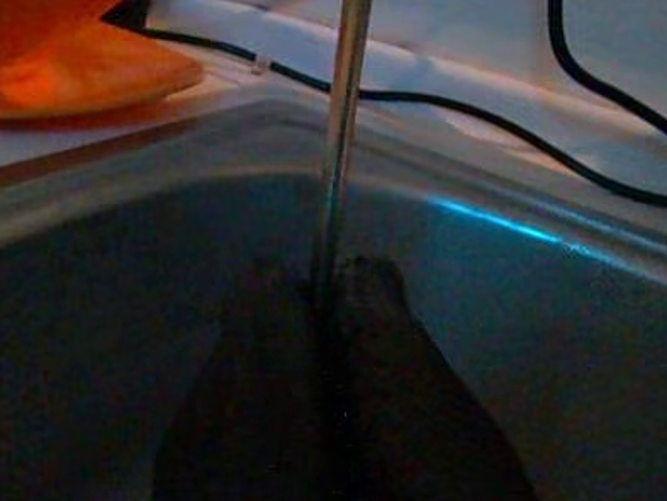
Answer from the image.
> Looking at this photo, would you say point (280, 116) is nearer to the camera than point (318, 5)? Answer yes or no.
Yes
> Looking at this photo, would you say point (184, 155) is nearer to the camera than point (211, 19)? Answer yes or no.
Yes
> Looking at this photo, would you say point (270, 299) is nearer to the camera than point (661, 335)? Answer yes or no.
Yes
